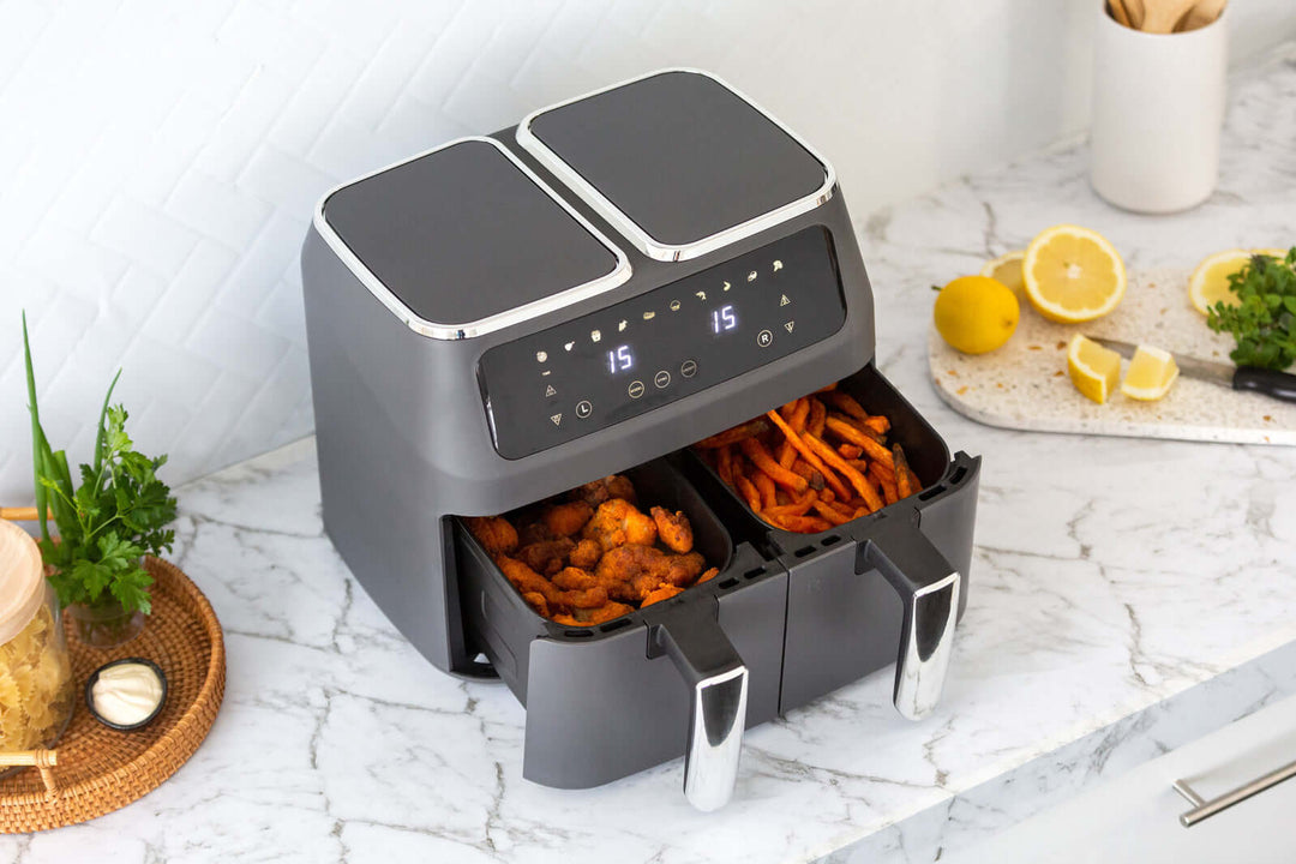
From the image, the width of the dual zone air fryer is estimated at 0.38 metres.
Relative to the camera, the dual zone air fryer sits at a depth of 1.58 metres.
